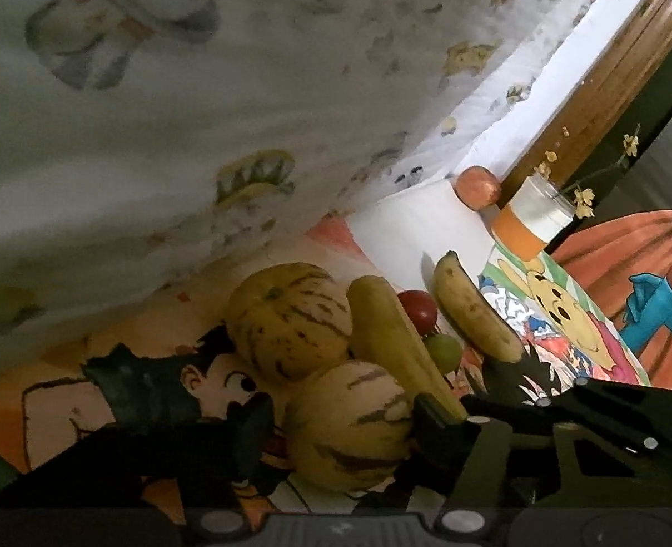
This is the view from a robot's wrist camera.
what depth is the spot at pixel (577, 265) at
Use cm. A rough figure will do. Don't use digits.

seventy-five centimetres

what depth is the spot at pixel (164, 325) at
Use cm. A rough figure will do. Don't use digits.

sixteen centimetres

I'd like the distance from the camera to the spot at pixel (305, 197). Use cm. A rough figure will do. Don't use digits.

seventeen centimetres

